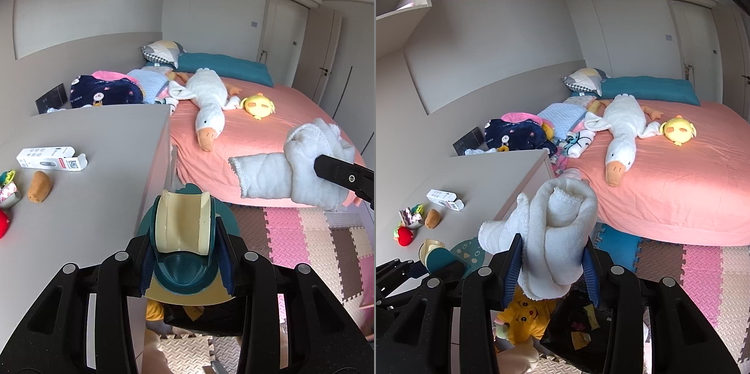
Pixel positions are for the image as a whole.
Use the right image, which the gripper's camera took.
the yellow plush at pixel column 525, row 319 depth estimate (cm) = 64.5
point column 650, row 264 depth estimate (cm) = 81.7
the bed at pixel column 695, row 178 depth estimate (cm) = 62.3
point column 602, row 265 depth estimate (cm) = 8.0
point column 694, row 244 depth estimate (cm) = 76.1
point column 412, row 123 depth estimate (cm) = 45.8
